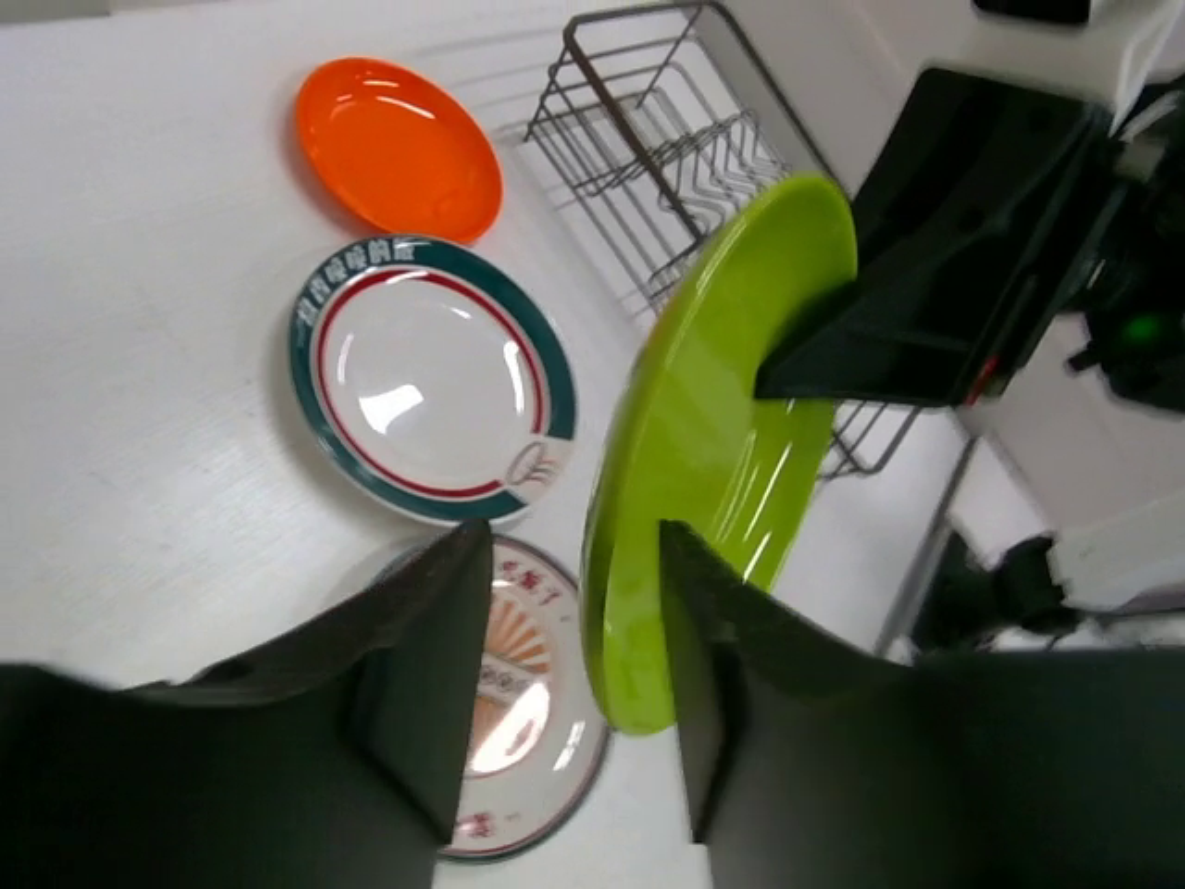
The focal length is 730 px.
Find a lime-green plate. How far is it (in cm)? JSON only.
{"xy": [700, 454], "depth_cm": 20.7}
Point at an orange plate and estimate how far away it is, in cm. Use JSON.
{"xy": [389, 139], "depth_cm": 50.9}
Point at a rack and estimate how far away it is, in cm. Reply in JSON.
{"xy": [663, 125], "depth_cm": 73.7}
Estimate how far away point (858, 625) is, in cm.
65.7
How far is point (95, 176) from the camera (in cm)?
38.8
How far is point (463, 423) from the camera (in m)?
0.47
